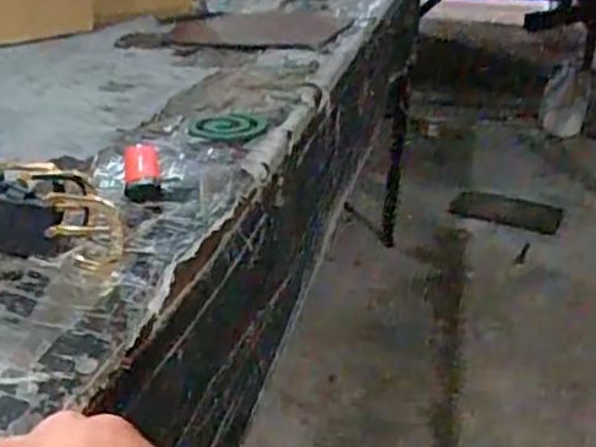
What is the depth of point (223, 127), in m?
0.596
